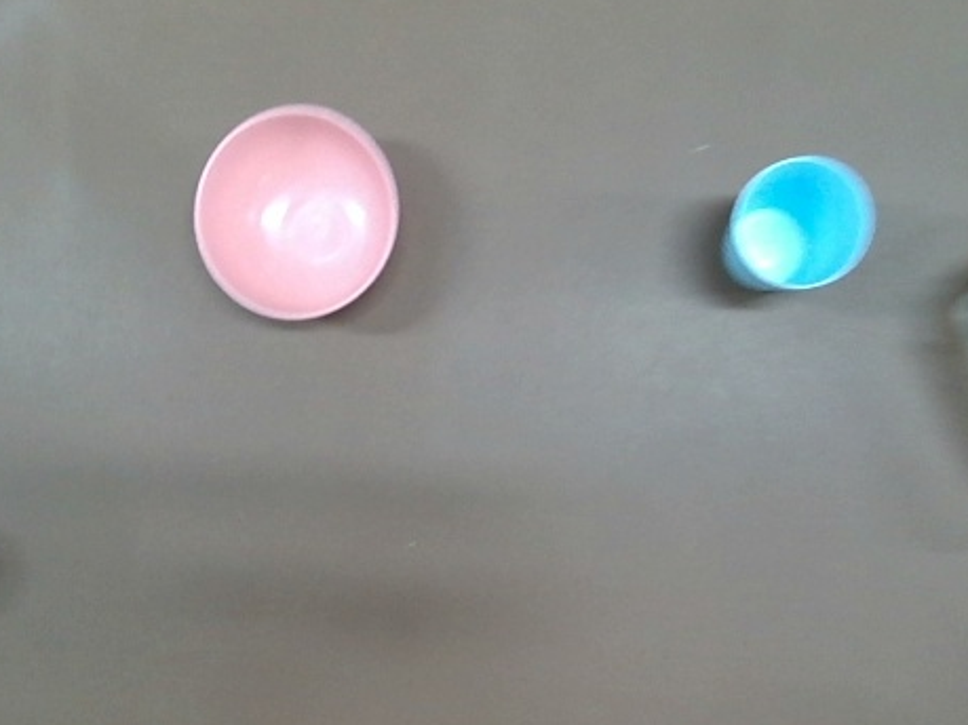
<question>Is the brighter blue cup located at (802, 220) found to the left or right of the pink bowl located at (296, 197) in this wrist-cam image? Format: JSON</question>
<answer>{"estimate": "right"}</answer>
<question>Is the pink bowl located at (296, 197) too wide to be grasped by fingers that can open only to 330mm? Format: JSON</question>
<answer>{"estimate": false}</answer>
